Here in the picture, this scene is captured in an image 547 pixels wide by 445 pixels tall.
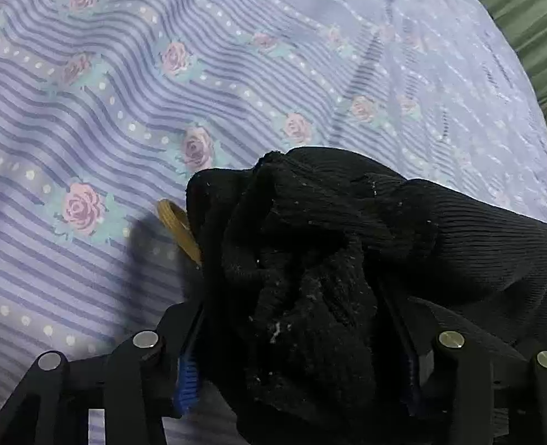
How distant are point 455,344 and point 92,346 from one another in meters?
0.13

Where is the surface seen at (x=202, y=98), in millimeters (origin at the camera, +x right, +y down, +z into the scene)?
(-38, -64, 169)

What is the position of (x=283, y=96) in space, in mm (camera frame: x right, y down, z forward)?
(6, -76, 198)

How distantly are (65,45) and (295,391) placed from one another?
0.603 feet

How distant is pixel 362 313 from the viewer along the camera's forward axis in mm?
88

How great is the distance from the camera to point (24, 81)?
4.88 inches

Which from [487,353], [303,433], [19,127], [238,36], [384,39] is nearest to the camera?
[487,353]

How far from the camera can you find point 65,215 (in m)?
0.12

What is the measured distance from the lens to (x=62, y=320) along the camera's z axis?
11.4 centimetres

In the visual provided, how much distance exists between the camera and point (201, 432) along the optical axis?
125 millimetres

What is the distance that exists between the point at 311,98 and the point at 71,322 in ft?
0.61

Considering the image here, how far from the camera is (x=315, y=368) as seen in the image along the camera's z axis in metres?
0.08

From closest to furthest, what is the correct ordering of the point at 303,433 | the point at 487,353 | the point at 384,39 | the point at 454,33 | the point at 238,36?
the point at 487,353 → the point at 303,433 → the point at 238,36 → the point at 384,39 → the point at 454,33

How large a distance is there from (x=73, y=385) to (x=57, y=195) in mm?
88

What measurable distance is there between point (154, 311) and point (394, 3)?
1.384 feet

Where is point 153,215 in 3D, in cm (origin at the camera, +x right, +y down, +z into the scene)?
(-5.2, -0.2, 14.2)

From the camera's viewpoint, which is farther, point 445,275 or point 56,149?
point 56,149

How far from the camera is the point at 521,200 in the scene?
1.253 ft

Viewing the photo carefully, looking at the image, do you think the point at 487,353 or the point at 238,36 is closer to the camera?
the point at 487,353

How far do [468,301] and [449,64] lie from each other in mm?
385

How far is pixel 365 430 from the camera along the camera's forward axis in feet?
0.26

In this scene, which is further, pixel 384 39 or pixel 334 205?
pixel 384 39

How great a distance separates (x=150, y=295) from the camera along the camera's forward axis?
13.5 cm
